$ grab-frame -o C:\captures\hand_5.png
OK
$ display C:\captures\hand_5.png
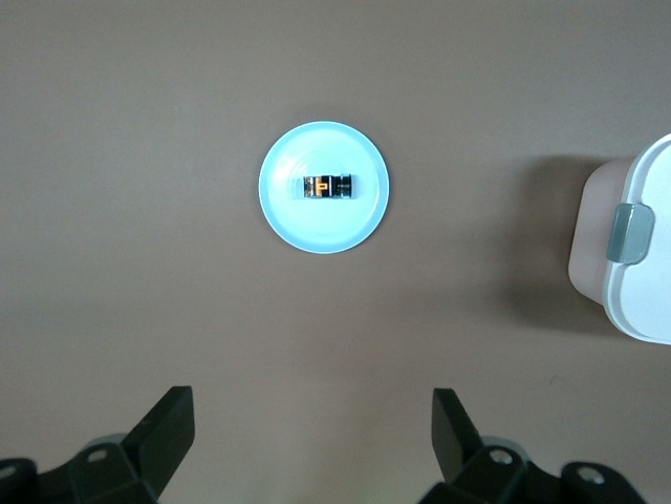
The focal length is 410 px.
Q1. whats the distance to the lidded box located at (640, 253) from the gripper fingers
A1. 17 inches

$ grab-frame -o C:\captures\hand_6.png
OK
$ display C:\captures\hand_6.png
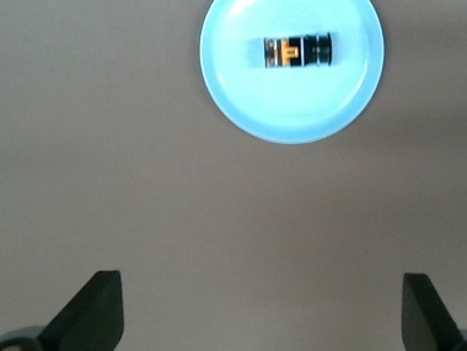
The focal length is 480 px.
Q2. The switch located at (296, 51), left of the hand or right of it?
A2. right

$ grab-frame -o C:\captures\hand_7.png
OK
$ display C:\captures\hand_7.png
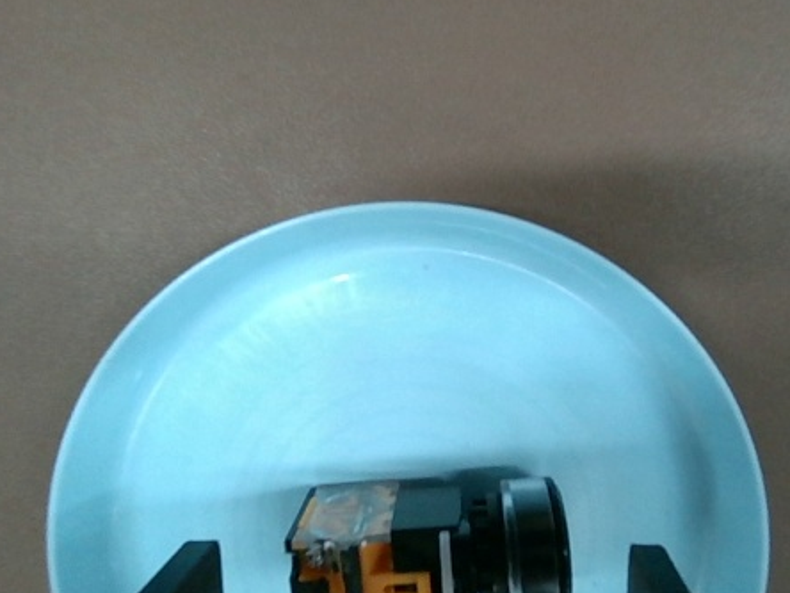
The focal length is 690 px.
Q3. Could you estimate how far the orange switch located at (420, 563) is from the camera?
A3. 6 inches

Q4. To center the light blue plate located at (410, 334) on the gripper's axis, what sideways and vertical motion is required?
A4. 0 inches left / 2 inches up

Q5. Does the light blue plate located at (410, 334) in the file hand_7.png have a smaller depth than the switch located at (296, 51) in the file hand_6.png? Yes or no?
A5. yes

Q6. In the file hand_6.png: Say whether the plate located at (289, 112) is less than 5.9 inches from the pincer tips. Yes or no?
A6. no

